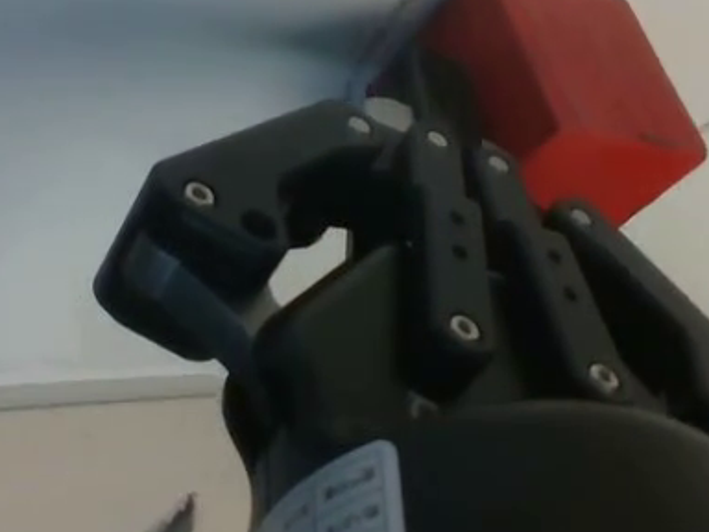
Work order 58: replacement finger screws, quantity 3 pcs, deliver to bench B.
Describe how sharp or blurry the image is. The image is somewhat soft, with a noticeably blurry area toward the top left.
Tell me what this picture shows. A black robotic hand with jointed fingers is next to a red block, with pale surfaces behind them.
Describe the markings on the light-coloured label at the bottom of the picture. The label has dark printed markings arranged in outlined boxes.
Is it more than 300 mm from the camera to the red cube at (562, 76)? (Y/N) N.
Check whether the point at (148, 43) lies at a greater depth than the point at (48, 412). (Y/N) N.
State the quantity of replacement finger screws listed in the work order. The work order lists 3 pcs.
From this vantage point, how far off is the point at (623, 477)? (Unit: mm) 116 mm.
